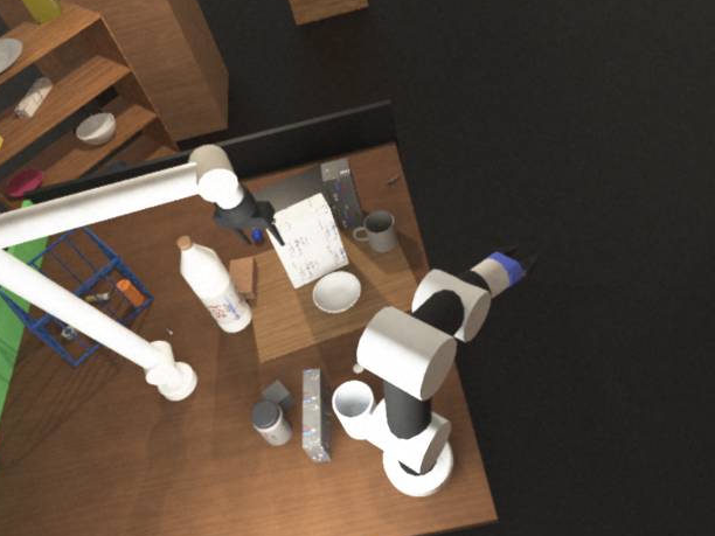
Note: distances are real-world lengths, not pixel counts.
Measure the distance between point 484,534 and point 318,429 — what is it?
2.936 ft

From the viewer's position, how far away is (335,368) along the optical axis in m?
1.351

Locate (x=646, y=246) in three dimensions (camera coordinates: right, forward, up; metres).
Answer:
(1.126, 2.258, 0.082)

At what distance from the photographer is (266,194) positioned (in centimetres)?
170.6

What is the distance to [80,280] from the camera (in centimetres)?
163.0

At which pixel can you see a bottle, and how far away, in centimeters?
[213, 285], 132.0 centimeters

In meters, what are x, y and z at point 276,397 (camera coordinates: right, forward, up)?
(-0.179, 1.282, -0.287)

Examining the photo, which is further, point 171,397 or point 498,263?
point 171,397

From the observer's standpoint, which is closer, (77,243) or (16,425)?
(16,425)

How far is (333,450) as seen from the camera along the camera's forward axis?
1.233 metres

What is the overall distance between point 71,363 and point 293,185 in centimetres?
76.4

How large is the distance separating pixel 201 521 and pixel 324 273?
645mm

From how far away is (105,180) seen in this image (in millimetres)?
1788

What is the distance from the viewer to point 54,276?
1.725 m

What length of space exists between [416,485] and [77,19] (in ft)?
6.236

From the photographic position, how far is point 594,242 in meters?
2.320

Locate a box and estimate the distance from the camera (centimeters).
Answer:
(342, 194), 149.7 centimeters

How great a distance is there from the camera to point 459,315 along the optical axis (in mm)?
1033
